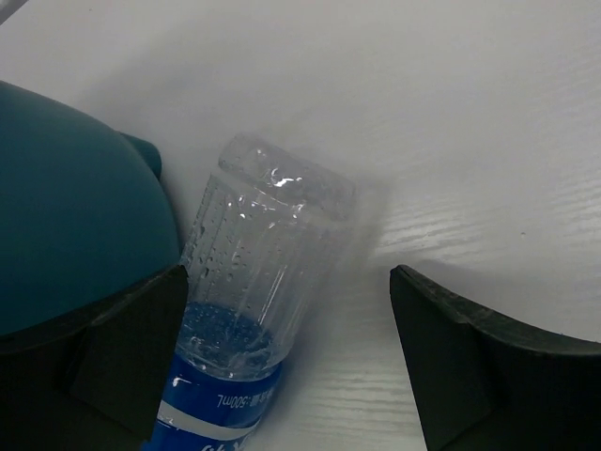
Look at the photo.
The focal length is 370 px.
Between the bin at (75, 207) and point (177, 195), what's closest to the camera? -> The bin at (75, 207) is closer to the camera.
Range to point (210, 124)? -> 9 inches or so.
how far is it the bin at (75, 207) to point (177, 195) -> They're about 3 inches apart.
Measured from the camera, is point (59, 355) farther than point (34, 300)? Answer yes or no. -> no
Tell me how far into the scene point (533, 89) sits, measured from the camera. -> Roughly 6 inches from the viewpoint.
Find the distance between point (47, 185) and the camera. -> It's roughly 6 inches from the lens.
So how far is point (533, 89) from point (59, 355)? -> Straight line: 7 inches.
